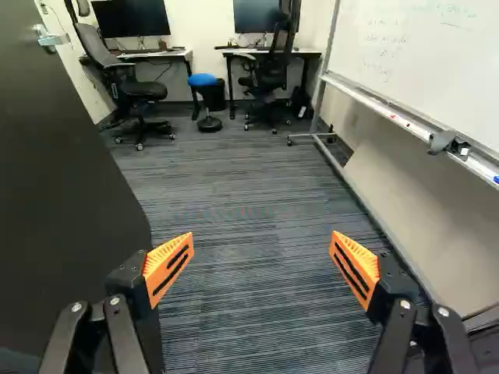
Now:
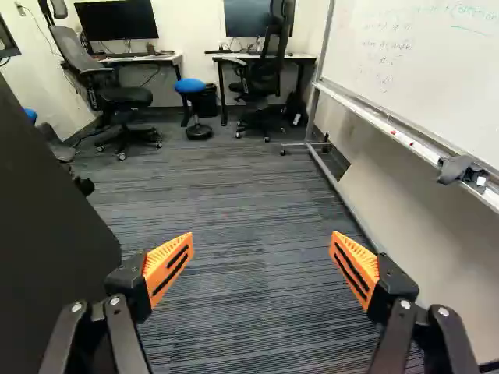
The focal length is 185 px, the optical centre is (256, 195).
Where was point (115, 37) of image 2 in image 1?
[128, 34]
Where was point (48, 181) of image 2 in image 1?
[98, 157]
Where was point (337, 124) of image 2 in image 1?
[342, 114]
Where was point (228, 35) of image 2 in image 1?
[236, 31]
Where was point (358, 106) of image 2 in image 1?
[361, 95]
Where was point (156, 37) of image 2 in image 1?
[168, 33]
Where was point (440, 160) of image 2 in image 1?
[431, 136]
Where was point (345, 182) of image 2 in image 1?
[350, 168]
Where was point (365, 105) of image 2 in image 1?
[368, 94]
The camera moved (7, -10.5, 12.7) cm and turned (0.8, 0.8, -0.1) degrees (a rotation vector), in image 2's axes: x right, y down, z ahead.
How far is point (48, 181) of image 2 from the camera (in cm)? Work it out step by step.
Match in image 1: (98, 157)
Lens distortion: too large to triangulate
Depth by eye ≈ 66.8 cm
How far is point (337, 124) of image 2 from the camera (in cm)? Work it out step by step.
Match in image 1: (342, 114)
Lens distortion: small
Corrected for the turn = (342, 114) rotated by (-0.8, -0.8, 0.1) degrees = (339, 118)
Shift in y = 118 - 124 = -6 px, too small to triangulate
Depth by eye ≈ 183.7 cm
